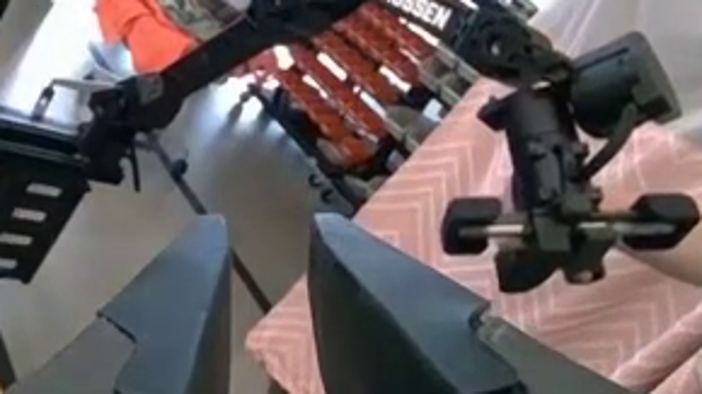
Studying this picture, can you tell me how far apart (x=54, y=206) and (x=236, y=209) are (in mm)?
2341

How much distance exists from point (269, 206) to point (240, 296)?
0.84 metres

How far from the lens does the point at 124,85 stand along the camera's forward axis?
973mm

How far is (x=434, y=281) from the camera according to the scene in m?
0.09

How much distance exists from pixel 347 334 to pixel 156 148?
133.33 inches

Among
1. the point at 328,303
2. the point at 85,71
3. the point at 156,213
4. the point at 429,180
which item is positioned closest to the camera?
the point at 328,303

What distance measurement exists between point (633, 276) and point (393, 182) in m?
0.72

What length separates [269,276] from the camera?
9.922ft

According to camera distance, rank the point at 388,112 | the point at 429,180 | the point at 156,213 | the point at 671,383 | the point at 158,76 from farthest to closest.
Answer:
the point at 388,112
the point at 156,213
the point at 429,180
the point at 671,383
the point at 158,76

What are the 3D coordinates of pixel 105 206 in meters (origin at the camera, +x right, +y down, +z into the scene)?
(-0.863, 0.038, 2.681)

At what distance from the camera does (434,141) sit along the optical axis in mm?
2343

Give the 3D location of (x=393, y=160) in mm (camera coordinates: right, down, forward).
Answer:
(190, -182, 3936)

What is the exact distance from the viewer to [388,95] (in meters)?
3.89

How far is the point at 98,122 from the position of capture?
100.0 centimetres

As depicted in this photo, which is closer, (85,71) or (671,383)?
(671,383)

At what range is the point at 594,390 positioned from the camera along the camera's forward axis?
0.07 meters

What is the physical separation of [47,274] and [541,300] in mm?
1315

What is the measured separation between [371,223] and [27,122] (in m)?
1.53

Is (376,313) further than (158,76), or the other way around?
(158,76)

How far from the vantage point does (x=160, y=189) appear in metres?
3.05

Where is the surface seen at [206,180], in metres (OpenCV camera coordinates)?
(-0.632, -0.073, 3.399)

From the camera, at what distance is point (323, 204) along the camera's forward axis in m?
3.95
